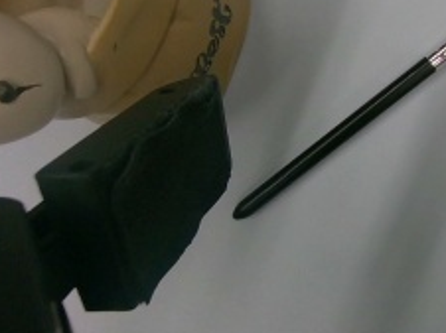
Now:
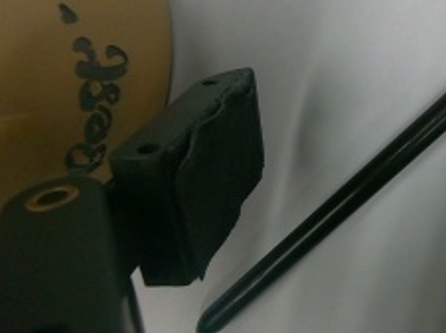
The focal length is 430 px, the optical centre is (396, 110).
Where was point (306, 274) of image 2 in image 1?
[313, 181]
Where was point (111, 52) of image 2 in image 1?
[225, 8]
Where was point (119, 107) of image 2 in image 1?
[223, 40]
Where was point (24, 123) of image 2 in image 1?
[190, 29]
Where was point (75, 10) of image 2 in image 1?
out of view
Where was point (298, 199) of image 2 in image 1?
[315, 127]
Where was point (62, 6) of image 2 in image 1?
out of view
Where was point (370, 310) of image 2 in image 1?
[354, 210]
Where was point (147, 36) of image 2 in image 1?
[240, 6]
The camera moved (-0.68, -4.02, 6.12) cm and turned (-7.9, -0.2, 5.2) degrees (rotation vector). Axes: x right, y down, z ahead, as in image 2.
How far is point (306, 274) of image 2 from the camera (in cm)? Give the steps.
Same point in image 1: (313, 181)
Lens distortion: small
Corrected for the turn = (313, 181) rotated by (7.9, 0.2, -5.2) degrees = (320, 128)
Shift in y = 128 - 274 = -146 px
Pixels from centre = 128 - 110 = 18 px
Depth = (focal length × move down - pixels from centre × move ahead) / shift = (430 × (-4.02) - 18 × 6.12) / (-146) = (-1728.6 - 110.16) / (-146) = -1838.76 / (-146) = 12.6 cm
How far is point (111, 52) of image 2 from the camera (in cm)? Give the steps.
Same point in image 1: (225, 8)
Lens distortion: small
Corrected for the turn = (225, 8) rotated by (7.9, 0.2, -5.2) degrees = (208, -40)
Shift in x = 208 - 111 = 97 px
Pixels from centre = 208 - 396 = -188 px
Depth = (focal length × move right - pixels from centre × move ahead) / shift = (430 × (-0.68) - (-188) × 6.12) / 97 = (-292.4 - (-1150.56)) / 97 = 858.16 / 97 = 8.8 cm
